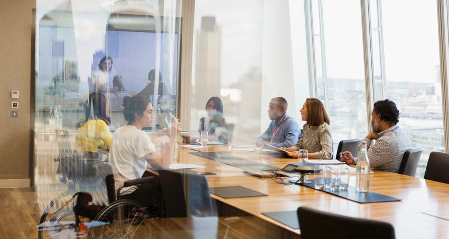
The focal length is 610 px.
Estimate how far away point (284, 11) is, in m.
4.619
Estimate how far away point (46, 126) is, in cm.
443.7
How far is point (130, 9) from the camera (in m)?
4.327
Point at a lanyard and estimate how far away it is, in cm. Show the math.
Pixel: (278, 128)
Edge pixels: (270, 142), (287, 115)
Size in the image = sqrt((287 - 270)**2 + (142 - 115)**2) = 32 px
True size ~ 25.1 cm
Depth = focal length * true size / size in the image = 610 * 25.1 / 32 = 478.5 cm
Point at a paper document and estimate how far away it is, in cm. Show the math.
Pixel: (184, 166)
Edge pixels: (170, 166), (205, 167)
Size in the image = sqrt((205 - 170)**2 + (167 - 166)**2) = 35 px
True size ~ 25.5 cm
Depth = focal length * true size / size in the image = 610 * 25.5 / 35 = 444.4 cm
